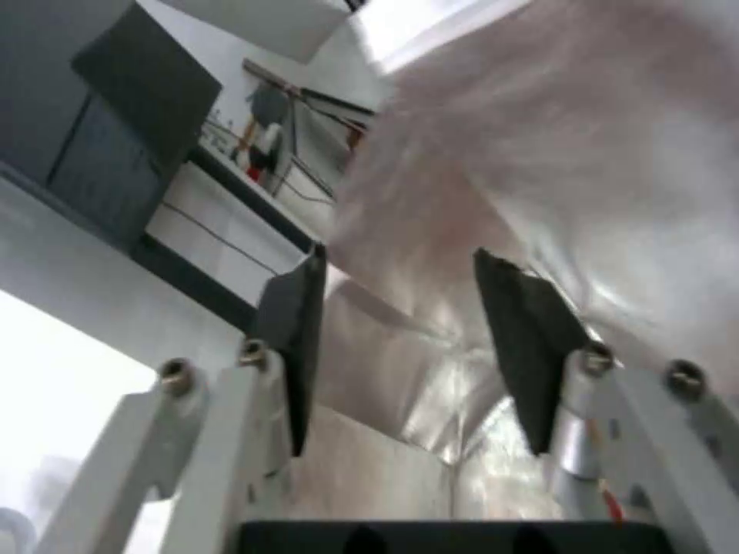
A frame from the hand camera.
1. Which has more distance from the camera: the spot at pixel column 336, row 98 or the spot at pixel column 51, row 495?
spot at pixel column 336, row 98
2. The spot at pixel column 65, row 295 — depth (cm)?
72.7
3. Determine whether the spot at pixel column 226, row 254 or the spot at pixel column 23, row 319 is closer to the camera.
spot at pixel column 23, row 319
